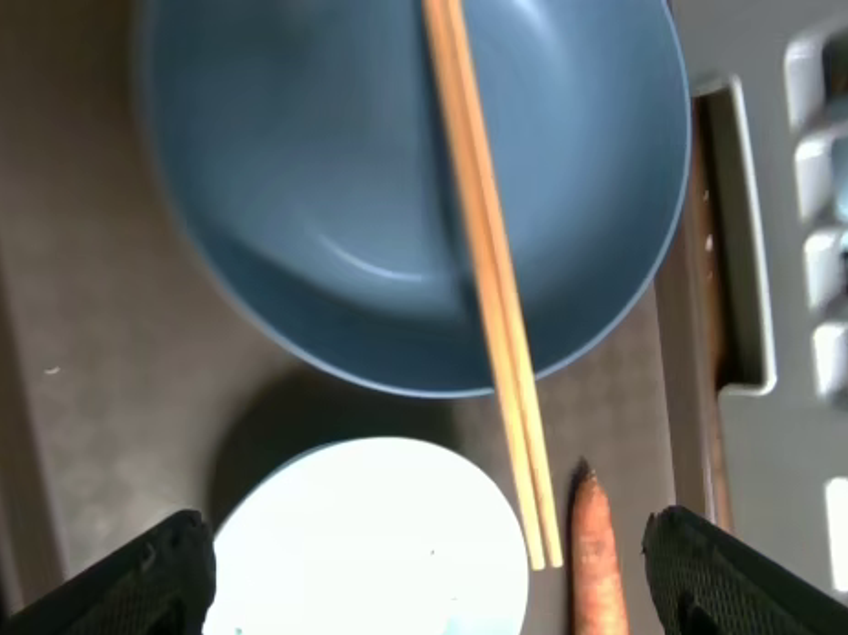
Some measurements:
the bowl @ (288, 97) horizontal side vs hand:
Left
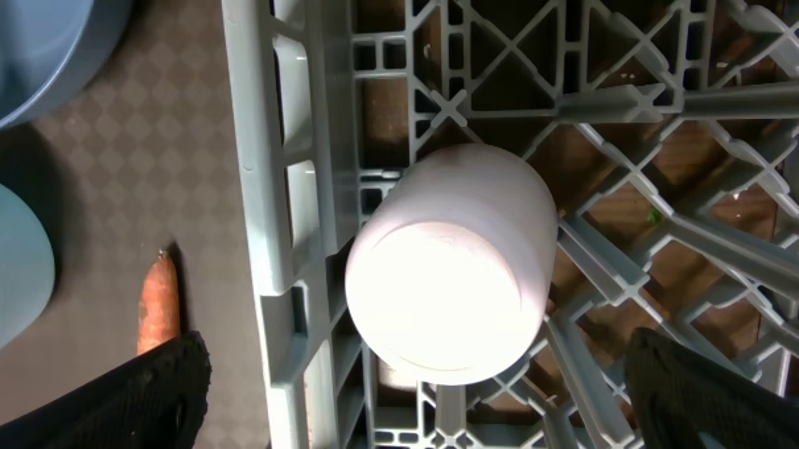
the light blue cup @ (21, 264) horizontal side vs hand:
Left
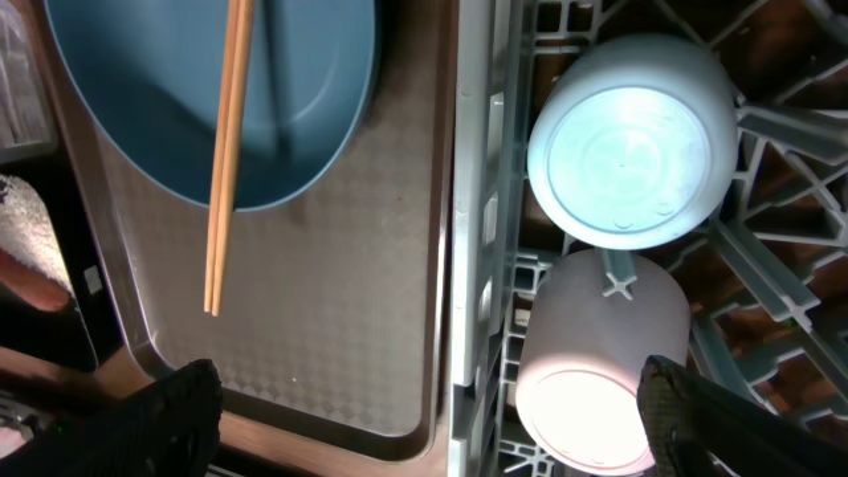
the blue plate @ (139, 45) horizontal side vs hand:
Left
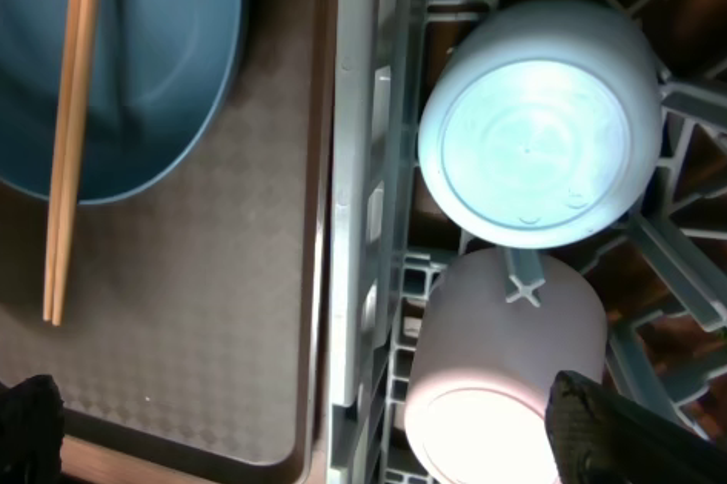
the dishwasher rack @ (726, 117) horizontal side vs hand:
Right
